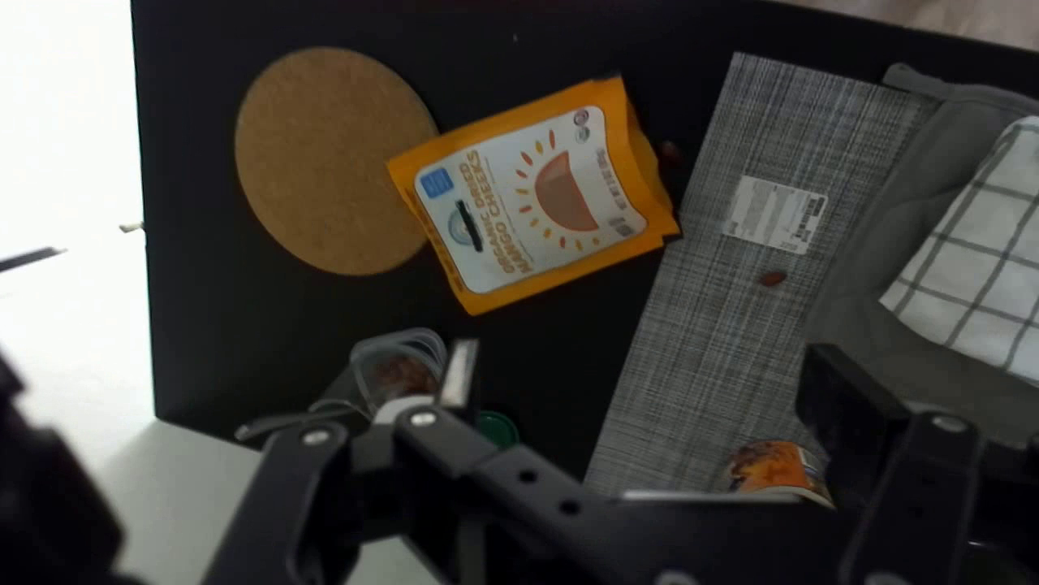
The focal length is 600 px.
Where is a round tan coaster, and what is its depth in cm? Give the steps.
Pixel: (334, 114)
Endpoints: (321, 268), (345, 50)
Size in pixels = √((345 − 321)² + (268 − 50)²) = 219 px
Real size ≈ 17.7 cm
Depth = focal length × real size ÷ size in pixels = 600 × 17.7 ÷ 219 = 48.5 cm
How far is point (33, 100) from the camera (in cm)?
89.3
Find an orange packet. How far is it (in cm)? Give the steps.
Pixel: (532, 189)
Endpoints: (428, 237), (652, 152)
Size in pixels = √((652 − 428)² + (237 − 152)²) = 240 px
Real size ≈ 18.4 cm
Depth = focal length × real size ÷ size in pixels = 600 × 18.4 ÷ 240 = 46.0 cm
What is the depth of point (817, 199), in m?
0.413
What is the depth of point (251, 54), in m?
0.464
